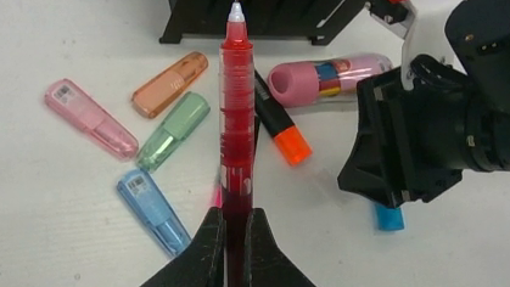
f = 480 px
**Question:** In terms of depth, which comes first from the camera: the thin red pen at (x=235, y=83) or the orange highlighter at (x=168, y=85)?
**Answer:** the thin red pen

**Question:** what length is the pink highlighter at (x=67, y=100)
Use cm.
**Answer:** around 9 cm

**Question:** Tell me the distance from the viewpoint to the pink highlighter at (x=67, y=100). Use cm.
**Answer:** around 38 cm

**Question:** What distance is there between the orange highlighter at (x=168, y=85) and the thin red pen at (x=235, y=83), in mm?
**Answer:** around 309 mm

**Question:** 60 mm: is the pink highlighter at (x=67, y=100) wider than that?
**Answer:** no

